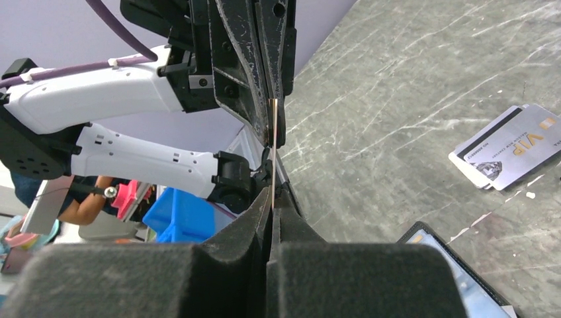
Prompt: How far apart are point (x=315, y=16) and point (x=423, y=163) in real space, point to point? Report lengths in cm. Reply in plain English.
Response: Looks like 44.8 cm.

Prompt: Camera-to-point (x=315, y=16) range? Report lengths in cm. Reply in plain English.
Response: Estimated at 65.5 cm.

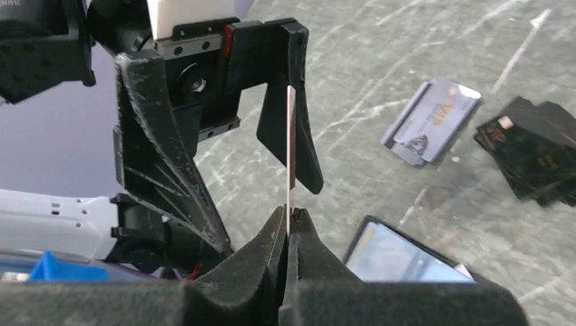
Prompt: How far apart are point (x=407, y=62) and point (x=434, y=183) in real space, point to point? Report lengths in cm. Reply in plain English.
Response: Looks like 16.0 cm.

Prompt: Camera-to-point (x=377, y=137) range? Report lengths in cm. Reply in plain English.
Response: Estimated at 45.8 cm.

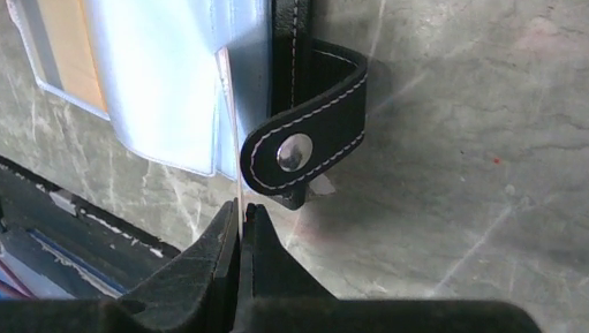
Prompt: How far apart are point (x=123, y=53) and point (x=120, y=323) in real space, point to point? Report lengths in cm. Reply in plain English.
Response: Looks like 14.9 cm.

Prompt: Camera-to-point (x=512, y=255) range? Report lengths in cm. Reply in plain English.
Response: Estimated at 13.8 cm.

